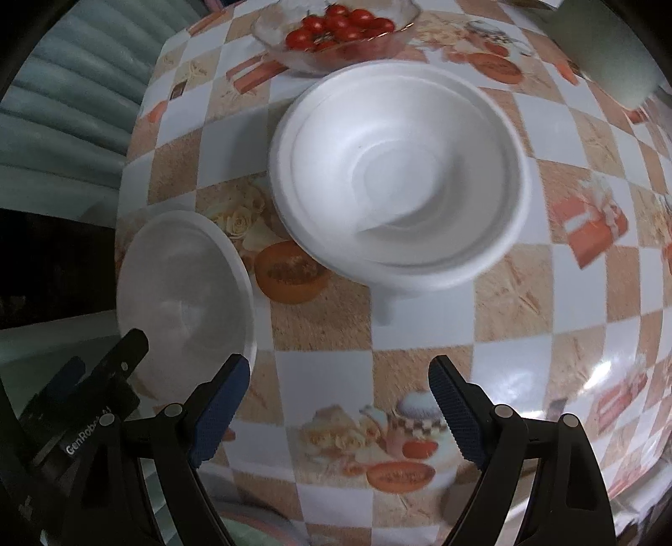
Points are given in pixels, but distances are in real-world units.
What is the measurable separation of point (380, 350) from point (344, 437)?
0.071 metres

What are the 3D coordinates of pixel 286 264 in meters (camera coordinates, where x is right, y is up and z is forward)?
(-0.033, 0.013, 0.164)

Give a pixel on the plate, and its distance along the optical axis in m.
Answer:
[184, 294], 0.180 m

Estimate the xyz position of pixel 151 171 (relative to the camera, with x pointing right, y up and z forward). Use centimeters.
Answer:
(-17.9, 10.8, 18.4)

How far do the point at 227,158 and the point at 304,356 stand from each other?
0.157m

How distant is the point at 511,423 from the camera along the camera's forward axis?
5.7 centimetres

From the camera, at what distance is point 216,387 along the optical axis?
0.260 ft

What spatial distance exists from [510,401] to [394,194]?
0.162 meters

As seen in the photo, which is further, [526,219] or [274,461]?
[274,461]

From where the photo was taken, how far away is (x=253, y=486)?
179mm

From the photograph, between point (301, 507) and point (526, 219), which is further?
point (301, 507)

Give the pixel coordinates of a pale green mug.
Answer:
[608, 50]

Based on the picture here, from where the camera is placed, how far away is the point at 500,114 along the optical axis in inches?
3.72

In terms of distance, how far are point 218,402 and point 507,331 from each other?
163 mm

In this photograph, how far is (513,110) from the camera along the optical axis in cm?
12.9

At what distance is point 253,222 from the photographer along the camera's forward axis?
167 mm

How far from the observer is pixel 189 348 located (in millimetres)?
180

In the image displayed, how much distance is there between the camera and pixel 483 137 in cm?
11.0

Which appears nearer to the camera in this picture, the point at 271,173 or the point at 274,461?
the point at 271,173
